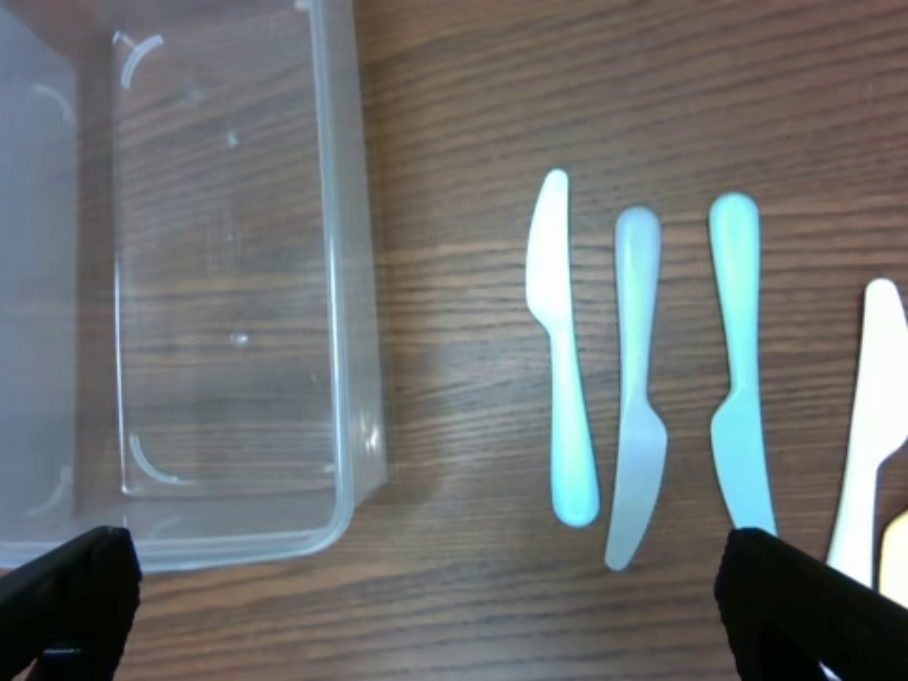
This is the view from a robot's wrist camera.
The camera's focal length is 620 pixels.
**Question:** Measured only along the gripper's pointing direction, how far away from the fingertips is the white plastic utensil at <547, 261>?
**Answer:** 23.0 cm.

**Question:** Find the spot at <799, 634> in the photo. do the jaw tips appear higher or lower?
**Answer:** Higher.

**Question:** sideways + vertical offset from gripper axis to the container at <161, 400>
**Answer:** Left: 15.1 cm, down: 11.0 cm.

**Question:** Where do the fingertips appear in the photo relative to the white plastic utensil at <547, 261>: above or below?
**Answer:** Below.

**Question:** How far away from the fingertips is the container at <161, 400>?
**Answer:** 30.1 cm.

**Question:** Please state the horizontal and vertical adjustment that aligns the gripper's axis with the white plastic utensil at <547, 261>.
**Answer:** Right: 6.4 cm, down: 2.4 cm.

